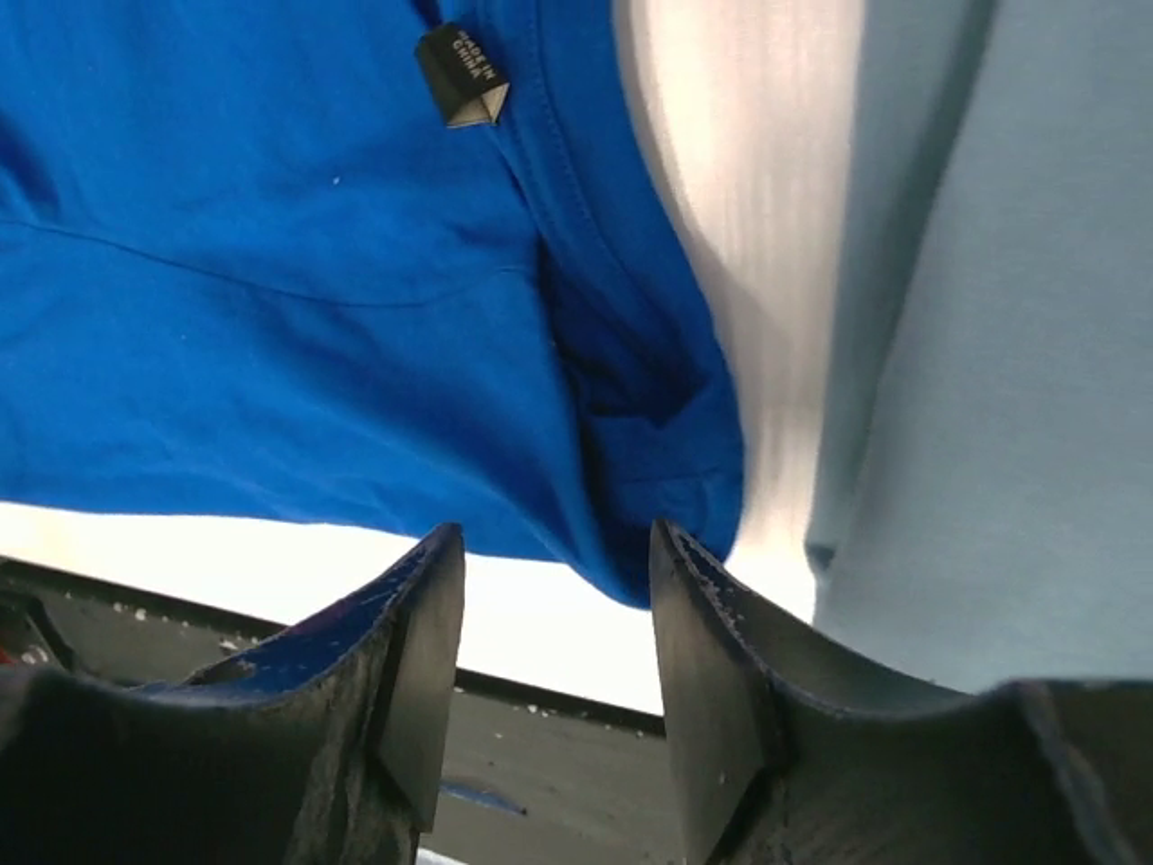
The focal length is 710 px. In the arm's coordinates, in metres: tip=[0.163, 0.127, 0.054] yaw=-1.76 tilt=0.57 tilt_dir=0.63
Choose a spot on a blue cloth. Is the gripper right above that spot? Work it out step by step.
Blue cloth: pixel (298, 301)
Going straight down, the gripper lands at: (621, 456)
Gap right in the picture ≈ -0.100 m
Gap up in the picture ≈ 0.026 m
Picture right, in the arm's axes = (cos(yaw), sin(yaw)) = (cos(-1.76), sin(-1.76)) = (-0.188, -0.982)
Picture up, in the arm's axes = (-sin(yaw), cos(yaw)) = (0.982, -0.188)
Move = gap right × picture right + gap up × picture up = -0.100 × (-0.188, -0.982) + 0.026 × (0.982, -0.188) = (0.044, 0.093) m
Target = tip + move = (0.163, 0.127) + (0.044, 0.093) = (0.207, 0.220) m
Distance to move = √(0.044² + 0.093²) = 0.103 m
Lined up (within 0.02 m)? 0.103 ≥ 0.02, so no
